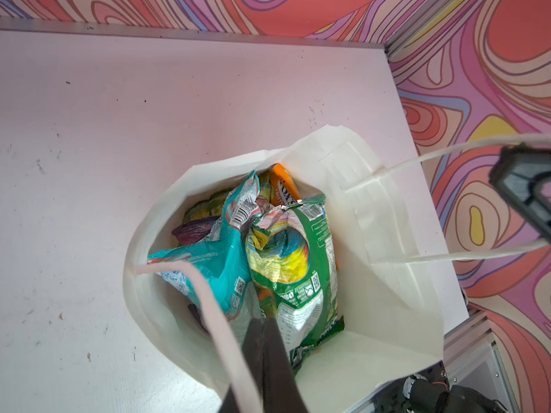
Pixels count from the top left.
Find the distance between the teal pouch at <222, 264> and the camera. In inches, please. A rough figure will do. About 7 inches.
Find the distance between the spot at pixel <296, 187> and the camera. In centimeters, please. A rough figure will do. About 28 centimeters.
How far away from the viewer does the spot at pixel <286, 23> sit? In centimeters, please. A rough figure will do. About 53 centimeters.
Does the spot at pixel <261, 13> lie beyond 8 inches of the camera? Yes.
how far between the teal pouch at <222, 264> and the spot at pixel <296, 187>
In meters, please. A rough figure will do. About 0.13 meters.
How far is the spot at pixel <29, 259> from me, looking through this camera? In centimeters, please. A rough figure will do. About 29 centimeters.
